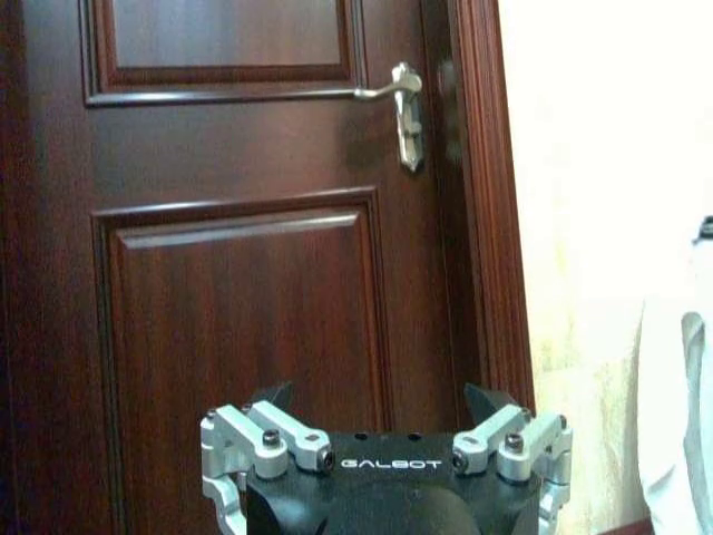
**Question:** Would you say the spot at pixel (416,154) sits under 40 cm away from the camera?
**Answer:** No

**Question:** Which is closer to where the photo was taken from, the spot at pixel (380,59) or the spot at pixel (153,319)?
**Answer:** Going with the spot at pixel (153,319).

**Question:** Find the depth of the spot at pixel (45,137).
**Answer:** That's 51.7 cm.

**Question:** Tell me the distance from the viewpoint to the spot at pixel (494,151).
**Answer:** I'd estimate 54.2 cm.

